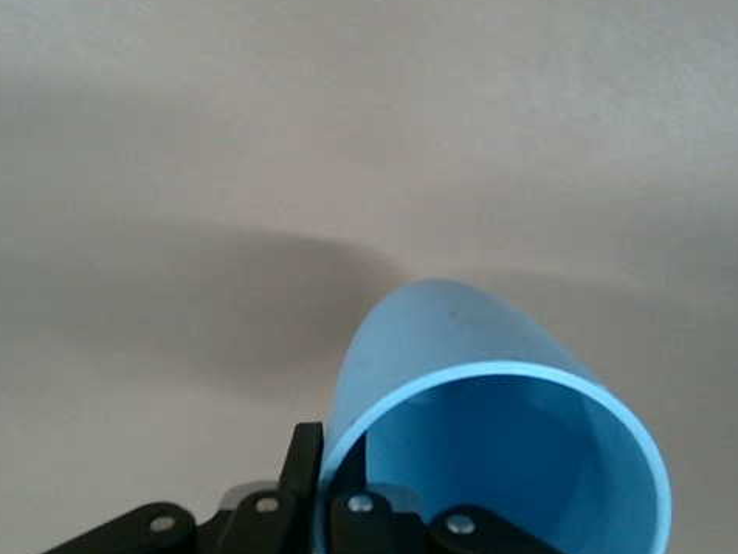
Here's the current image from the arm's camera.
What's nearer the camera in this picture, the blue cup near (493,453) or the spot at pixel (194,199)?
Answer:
the blue cup near (493,453)
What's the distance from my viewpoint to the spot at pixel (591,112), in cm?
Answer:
26.1 centimetres
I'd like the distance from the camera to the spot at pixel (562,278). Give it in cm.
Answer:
28.2 centimetres
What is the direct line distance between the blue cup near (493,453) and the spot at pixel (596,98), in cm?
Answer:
15.8 centimetres
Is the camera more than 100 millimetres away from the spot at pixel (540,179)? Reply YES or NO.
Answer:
YES
